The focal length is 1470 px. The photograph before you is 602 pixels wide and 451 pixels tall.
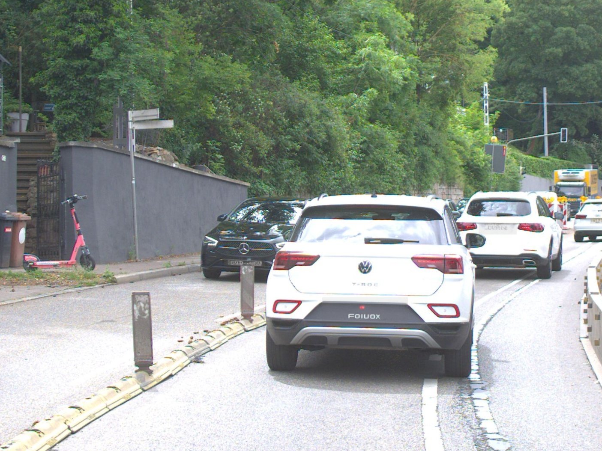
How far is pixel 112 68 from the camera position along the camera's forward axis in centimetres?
2852

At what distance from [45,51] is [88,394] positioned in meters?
25.6

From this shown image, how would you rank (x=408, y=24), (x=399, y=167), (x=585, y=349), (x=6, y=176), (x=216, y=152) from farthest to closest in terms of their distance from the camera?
1. (x=408, y=24)
2. (x=399, y=167)
3. (x=216, y=152)
4. (x=6, y=176)
5. (x=585, y=349)

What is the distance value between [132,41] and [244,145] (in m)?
10.0

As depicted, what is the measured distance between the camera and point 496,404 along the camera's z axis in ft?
36.9

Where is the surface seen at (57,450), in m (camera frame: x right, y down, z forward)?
(-1.43, 1.31, 8.62)

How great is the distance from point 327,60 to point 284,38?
5580 mm

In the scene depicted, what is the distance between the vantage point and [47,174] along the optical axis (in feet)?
101

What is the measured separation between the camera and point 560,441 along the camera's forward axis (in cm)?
956

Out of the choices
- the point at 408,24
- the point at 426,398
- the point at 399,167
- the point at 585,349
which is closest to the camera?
the point at 426,398

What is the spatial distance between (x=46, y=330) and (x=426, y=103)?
159ft

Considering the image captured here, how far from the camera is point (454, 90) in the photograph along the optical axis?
219ft

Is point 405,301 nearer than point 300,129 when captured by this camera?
Yes

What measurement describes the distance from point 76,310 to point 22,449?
34.3 feet

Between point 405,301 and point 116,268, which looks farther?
point 116,268

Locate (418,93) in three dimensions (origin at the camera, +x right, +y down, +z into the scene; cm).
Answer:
(463, -517, 5769)

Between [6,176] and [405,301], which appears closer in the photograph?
[405,301]

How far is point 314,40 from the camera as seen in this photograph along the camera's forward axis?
47.4 meters

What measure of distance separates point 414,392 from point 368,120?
37.2 meters

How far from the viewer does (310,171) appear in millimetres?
40842

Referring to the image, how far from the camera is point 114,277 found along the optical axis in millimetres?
23308

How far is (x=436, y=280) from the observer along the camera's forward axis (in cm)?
1163

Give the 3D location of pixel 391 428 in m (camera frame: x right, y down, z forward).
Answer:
(0.61, 1.37, 9.96)
